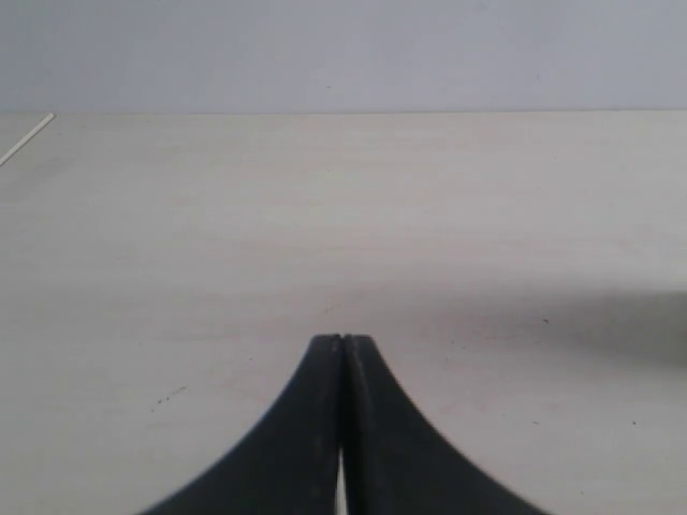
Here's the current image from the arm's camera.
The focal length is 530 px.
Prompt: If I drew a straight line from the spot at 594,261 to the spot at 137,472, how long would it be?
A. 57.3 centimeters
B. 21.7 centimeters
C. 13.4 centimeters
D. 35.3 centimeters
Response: D.

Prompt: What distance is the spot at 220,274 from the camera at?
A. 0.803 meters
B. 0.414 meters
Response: B.

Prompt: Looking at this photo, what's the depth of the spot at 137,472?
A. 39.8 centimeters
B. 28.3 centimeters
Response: B.

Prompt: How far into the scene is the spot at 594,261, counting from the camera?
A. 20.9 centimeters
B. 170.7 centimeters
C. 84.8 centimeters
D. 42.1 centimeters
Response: D.

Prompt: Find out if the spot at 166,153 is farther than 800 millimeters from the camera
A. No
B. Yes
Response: A.

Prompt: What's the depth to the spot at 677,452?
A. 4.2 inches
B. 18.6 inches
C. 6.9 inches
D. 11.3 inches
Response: D.

